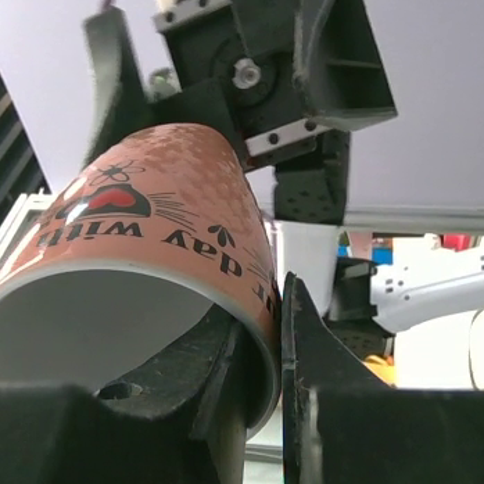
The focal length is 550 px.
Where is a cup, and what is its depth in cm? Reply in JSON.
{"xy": [153, 239], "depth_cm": 10.6}
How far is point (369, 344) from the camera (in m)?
0.59
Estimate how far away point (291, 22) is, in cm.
25.9
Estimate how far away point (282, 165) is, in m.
0.38
